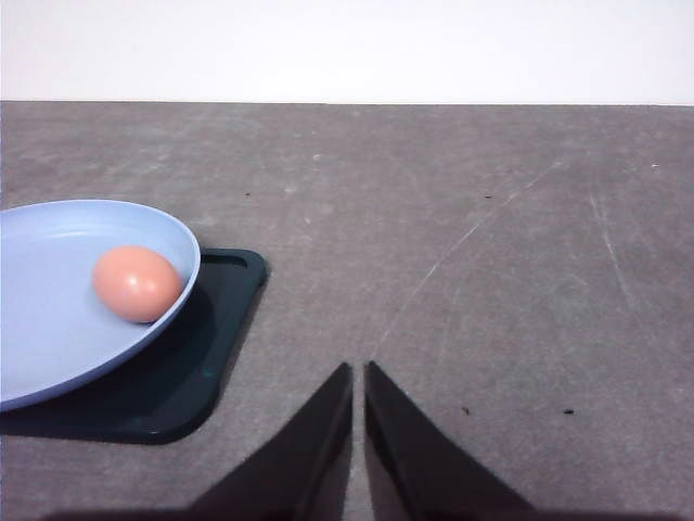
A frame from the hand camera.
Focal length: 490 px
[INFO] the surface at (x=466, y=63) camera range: 65.7 centimetres.
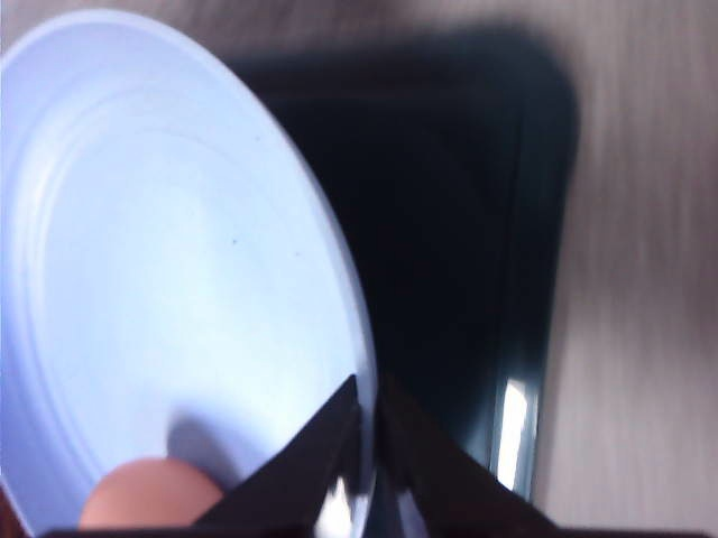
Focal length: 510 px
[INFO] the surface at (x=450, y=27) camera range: 14.0 centimetres.
